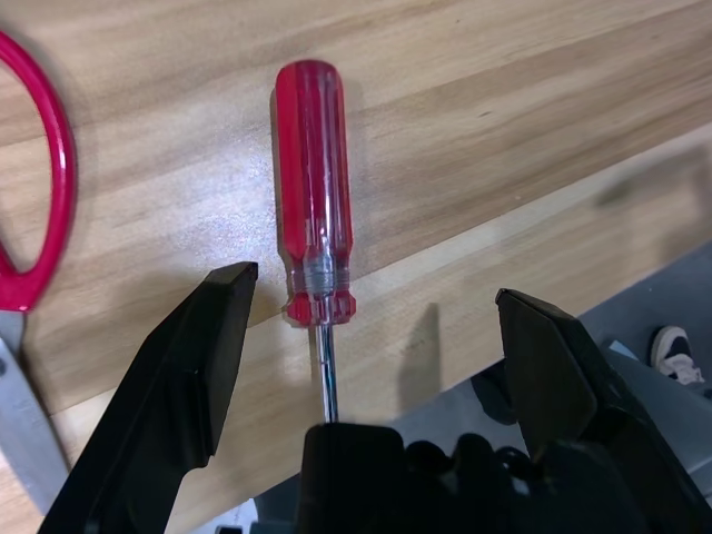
the spot at pixel (493, 59) further from lens than the red-handled screwdriver @ (314, 189)
Yes or no? -> yes
the spot at pixel (625, 217) further from lens than the spot at pixel (276, 46)
Yes or no? -> yes
the spot at pixel (136, 445) further from lens than the spot at pixel (404, 168)
Yes or no? -> no
How far does the spot at pixel (128, 272) lie from the point of view of this shot in millimeters? A rough figure will do. -> 146
What is the depth value of the spot at pixel (210, 136) in millimeters? A rough figure will do. -> 155
What's the 3D distance the spot at pixel (210, 136) to the spot at pixel (136, 445) in millimeters? A rough figure will do. -> 116
